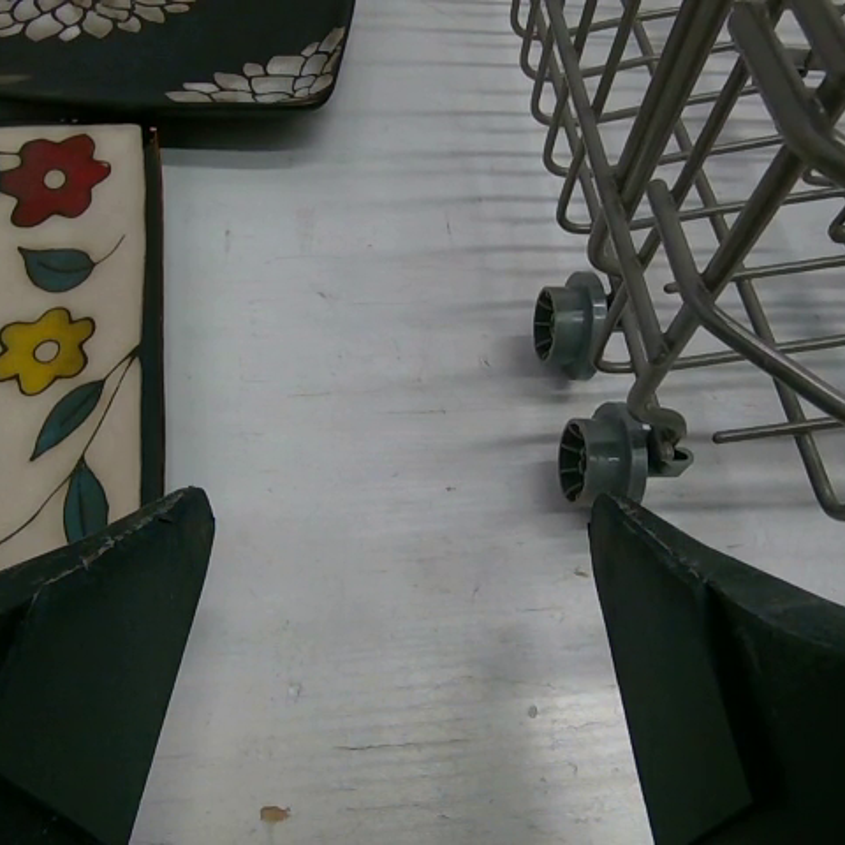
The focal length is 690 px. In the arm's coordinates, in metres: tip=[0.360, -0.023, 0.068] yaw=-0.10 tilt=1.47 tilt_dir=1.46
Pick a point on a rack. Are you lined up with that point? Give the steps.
Rack: at (668, 87)
Going straight down, the gripper lands at: (384, 601)
Offset right in the image ~ 0.050 m
Offset up in the image ~ 0.066 m
Image right, in the arm's axes = (cos(yaw), sin(yaw)) = (cos(-0.10), sin(-0.10)) = (0.995, -0.100)
Image up, in the arm's axes = (-sin(yaw), cos(yaw)) = (0.100, 0.995)
Move = offset right * image right + offset up * image up = 0.050 * (0.995, -0.100) + 0.066 * (0.100, 0.995) = (0.056, 0.061) m
Target = tip + move = (0.360, -0.023) + (0.056, 0.061) = (0.416, 0.038) m
Length of the move = sqrt(0.056**2 + 0.061**2) = 0.083 m
Lined up (within 0.02 m)? 0.083 >= 0.02, so no
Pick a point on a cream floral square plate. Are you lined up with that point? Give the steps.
Cream floral square plate: at (18, 412)
Going straight down, the gripper lands at: (384, 601)
Offset right in the image ~ -0.115 m
Offset up in the image ~ 0.050 m
Image right, in the arm's axes = (cos(yaw), sin(yaw)) = (cos(-0.10), sin(-0.10)) = (0.995, -0.100)
Image up, in the arm's axes = (-sin(yaw), cos(yaw)) = (0.100, 0.995)
Move = offset right * image right + offset up * image up = -0.115 * (0.995, -0.100) + 0.050 * (0.100, 0.995) = (-0.109, 0.061) m
Target = tip + move = (0.360, -0.023) + (-0.109, 0.061) = (0.251, 0.038) m
Length of the move = sqrt((-0.109)**2 + 0.061**2) = 0.125 m
Lined up (within 0.02 m)? 0.125 >= 0.02, so no
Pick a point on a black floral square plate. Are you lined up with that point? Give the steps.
Black floral square plate: at (139, 57)
Going straight down, the gripper lands at: (384, 601)
Offset right in the image ~ -0.121 m
Offset up in the image ~ 0.240 m
Image right, in the arm's axes = (cos(yaw), sin(yaw)) = (cos(-0.10), sin(-0.10)) = (0.995, -0.100)
Image up, in the arm's axes = (-sin(yaw), cos(yaw)) = (0.100, 0.995)
Move = offset right * image right + offset up * image up = -0.121 * (0.995, -0.100) + 0.240 * (0.100, 0.995) = (-0.096, 0.251) m
Target = tip + move = (0.360, -0.023) + (-0.096, 0.251) = (0.264, 0.228) m
Length of the move = sqrt((-0.096)**2 + 0.251**2) = 0.269 m
Lined up (within 0.02 m)? 0.269 >= 0.02, so no
